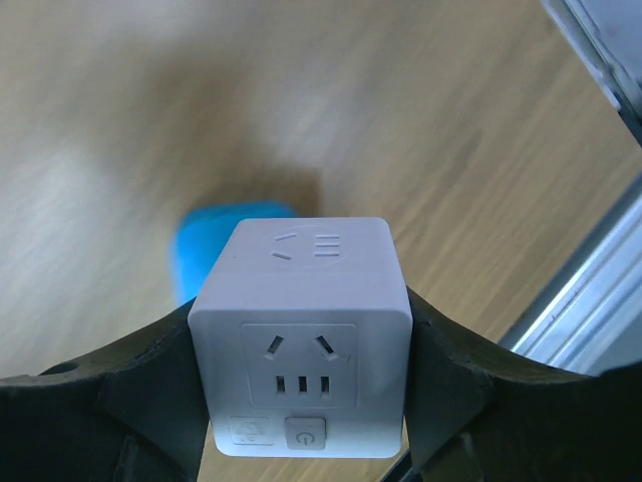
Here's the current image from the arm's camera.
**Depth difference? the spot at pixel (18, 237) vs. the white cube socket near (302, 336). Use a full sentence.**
The offset in depth of the spot at pixel (18, 237) relative to the white cube socket near (302, 336) is 5.6 centimetres.

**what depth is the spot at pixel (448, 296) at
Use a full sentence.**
The scene depth at the spot at pixel (448, 296) is 24.8 centimetres.

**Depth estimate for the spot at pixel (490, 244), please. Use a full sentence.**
The spot at pixel (490, 244) appears at a camera distance of 24.2 centimetres.

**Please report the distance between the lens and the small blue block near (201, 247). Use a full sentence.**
Seen from the camera, the small blue block near (201, 247) lies at a depth of 17.0 centimetres.

